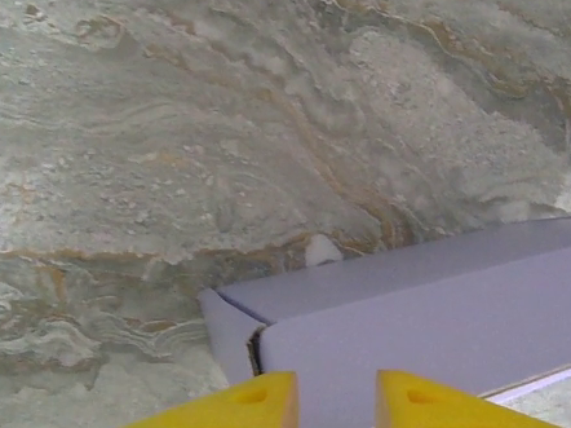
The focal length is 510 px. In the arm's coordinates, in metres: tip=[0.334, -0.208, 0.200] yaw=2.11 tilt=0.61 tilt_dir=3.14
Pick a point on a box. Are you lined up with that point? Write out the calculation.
Box: pixel (483, 312)
Spot straight below the gripper: (285, 357)
Error right in the image ≈ 0.061 m
Error up in the image ≈ 0.008 m
Image right, in the arm's axes = (cos(yaw), sin(yaw)) = (cos(2.11), sin(2.11)) = (-0.513, 0.858)
Image up, in the arm's axes = (-sin(yaw), cos(yaw)) = (-0.858, -0.513)
Move = error right × image right + error up × image up = 0.061 × (-0.513, 0.858) + 0.008 × (-0.858, -0.513) = (-0.038, 0.048) m
Goal = tip + move = (0.334, -0.208) + (-0.038, 0.048) = (0.296, -0.160) m
Length of the move = √((-0.038)² + 0.048²) = 0.061 m
Lined up (within 0.02 m)? 0.061 ≥ 0.02, so no
